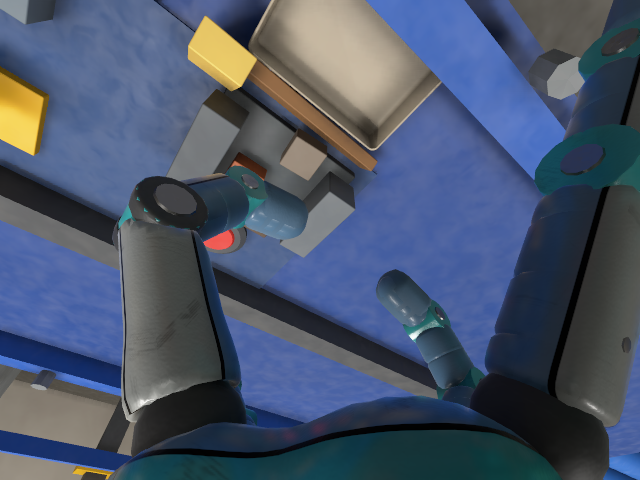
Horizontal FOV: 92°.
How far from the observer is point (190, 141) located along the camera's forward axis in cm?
39.0

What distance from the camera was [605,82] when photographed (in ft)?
0.184

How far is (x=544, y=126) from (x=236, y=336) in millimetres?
790

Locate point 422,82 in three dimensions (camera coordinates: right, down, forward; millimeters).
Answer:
(133, -204, 402)

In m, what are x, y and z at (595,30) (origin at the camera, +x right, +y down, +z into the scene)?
(0.946, -0.719, 1.064)

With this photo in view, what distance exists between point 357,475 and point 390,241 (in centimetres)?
58.6

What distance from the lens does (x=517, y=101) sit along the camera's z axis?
36.7 centimetres

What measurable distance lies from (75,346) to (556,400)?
1171 mm

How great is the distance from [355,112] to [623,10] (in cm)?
39.8

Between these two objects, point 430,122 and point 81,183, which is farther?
point 81,183

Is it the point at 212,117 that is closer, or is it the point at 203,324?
the point at 203,324

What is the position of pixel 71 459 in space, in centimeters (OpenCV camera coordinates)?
(-67.4, 59.5, 84.1)

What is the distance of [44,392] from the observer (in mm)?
3146

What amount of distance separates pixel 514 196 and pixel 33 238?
2.979 feet

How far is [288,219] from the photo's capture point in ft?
0.318

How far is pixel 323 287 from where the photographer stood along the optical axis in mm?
694

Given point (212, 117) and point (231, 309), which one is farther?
point (231, 309)

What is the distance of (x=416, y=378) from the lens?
0.863m

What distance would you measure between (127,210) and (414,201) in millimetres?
518

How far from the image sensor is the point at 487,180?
50.5 centimetres

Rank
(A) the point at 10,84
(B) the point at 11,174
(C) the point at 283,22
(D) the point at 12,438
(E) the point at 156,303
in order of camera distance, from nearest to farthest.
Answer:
(E) the point at 156,303, (C) the point at 283,22, (A) the point at 10,84, (B) the point at 11,174, (D) the point at 12,438

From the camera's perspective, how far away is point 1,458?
2729 millimetres

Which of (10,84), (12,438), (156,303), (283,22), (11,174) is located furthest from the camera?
(12,438)
